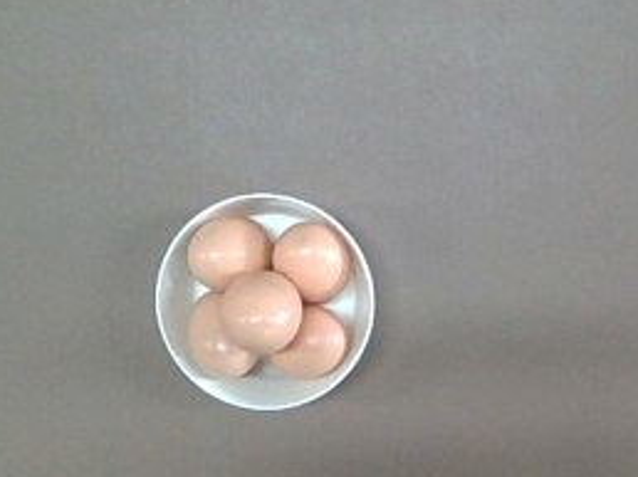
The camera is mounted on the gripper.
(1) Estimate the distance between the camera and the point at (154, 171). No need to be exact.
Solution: About 57 cm from the camera.
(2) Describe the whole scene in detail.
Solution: A round white bowl sits on a plain grey-brown surface, seen from above. Inside it are smooth, light brown eggs, with one resting on top of the others. The rest of the surface is empty, with a slightly darker shadow toward the lower right.
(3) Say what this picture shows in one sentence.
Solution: The picture shows a white bowl of light brown eggs on a plain grey-brown surface, viewed from above.
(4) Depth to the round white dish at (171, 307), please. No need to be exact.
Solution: That's 54 cm.
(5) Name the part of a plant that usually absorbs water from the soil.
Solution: The roots usually absorb water from the soil.
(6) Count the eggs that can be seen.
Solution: Five eggs
